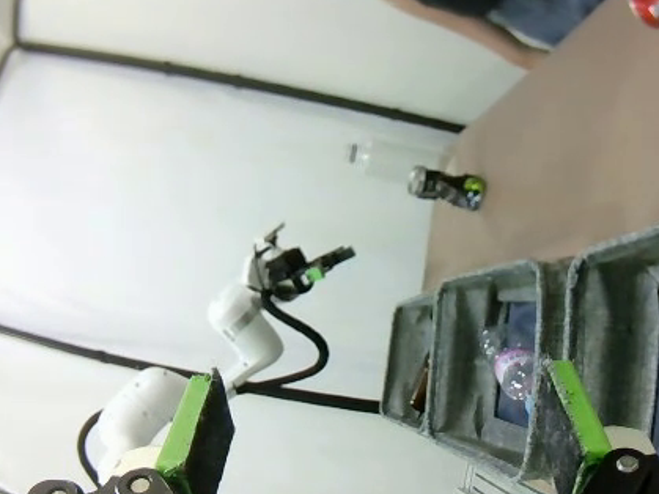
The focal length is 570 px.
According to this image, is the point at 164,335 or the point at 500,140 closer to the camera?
the point at 500,140

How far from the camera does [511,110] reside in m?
0.888

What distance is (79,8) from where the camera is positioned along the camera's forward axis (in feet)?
5.086

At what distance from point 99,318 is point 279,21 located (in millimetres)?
970

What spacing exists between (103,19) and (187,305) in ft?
2.988

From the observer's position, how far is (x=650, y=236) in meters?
0.374

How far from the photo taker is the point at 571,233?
64.2 centimetres

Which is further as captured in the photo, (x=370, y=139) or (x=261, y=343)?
(x=370, y=139)

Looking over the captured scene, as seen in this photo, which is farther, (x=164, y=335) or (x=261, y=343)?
(x=164, y=335)

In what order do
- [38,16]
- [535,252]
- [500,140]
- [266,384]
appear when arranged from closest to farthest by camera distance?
1. [535,252]
2. [500,140]
3. [266,384]
4. [38,16]

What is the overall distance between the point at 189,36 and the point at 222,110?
24.8cm

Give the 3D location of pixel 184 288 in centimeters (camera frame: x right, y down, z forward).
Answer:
(-40.2, 11.7, 155.3)

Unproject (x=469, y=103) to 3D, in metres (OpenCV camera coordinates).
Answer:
(0.418, -0.431, 1.641)

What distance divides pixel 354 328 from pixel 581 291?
1.131m

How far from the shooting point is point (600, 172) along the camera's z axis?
1.947 ft

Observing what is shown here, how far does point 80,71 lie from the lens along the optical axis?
164.9 centimetres

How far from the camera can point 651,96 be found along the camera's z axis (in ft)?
1.657

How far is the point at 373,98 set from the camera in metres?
1.706

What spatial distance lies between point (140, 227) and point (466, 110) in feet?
3.359

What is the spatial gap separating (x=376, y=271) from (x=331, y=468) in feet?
1.899

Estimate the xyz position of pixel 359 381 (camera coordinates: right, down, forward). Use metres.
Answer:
(0.079, 0.368, 1.532)

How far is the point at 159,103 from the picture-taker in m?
1.651

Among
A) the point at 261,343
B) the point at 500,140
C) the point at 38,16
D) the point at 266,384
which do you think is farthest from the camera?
the point at 38,16
